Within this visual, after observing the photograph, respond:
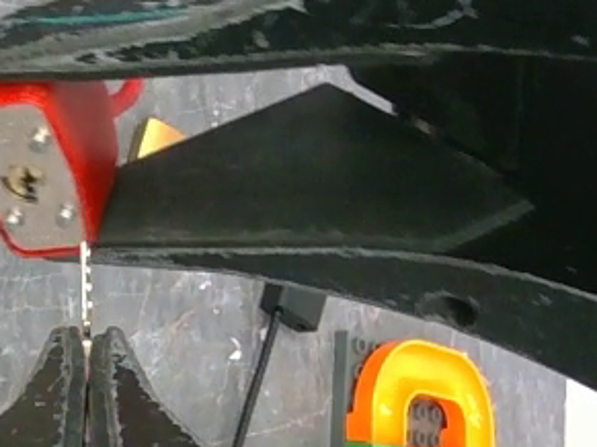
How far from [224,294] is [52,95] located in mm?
336

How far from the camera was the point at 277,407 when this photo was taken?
0.494 meters

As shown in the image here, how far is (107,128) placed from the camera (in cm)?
16.5

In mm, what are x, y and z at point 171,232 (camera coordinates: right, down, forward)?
(-23, 2, 160)

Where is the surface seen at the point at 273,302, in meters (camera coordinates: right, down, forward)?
(-0.015, 0.043, 0.489)

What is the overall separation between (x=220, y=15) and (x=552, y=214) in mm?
66

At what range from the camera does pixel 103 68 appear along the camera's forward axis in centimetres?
13.9

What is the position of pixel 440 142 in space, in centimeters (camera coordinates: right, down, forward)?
(2.6, -1.5, 17.9)

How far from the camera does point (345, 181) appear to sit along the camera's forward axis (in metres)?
0.169

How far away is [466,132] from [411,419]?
41.6 centimetres

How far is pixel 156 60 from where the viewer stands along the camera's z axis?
0.450 feet

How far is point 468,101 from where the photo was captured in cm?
17.3

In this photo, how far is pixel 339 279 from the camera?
16.0cm

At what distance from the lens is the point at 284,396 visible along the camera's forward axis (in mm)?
499

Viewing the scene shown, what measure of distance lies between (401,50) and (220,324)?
0.349 metres

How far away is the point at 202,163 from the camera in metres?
0.178

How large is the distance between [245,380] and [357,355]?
8.8 cm

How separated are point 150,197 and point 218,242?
19 millimetres
